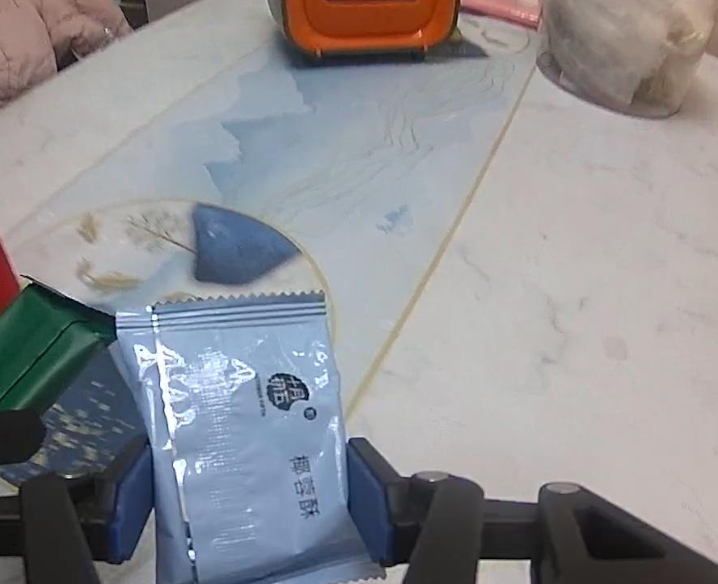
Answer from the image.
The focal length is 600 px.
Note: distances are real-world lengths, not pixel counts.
> Please compute the straight-line distance between the spot at pixel (8,2) and the spot at pixel (300,508).
~45.6 in
> If I'm looking through this camera, how far away is the spot at pixel (300,508)?
~5.2 in
> Report the depth value at the spot at pixel (216,565).
~4.8 in
> Estimate the distance from the camera to the spot at pixel (8,2).
~35.3 in
> How far is the spot at pixel (610,53) located from the spot at pixel (99,301)?
~20.7 in
> Need depth of the spot at pixel (99,301) from the camera.
~13.9 in
> If I'm looking through this camera, how far away is the spot at pixel (610,53)?
~21.4 in
> The spot at pixel (419,262) from the spot at pixel (216,565), distance?
~11.6 in
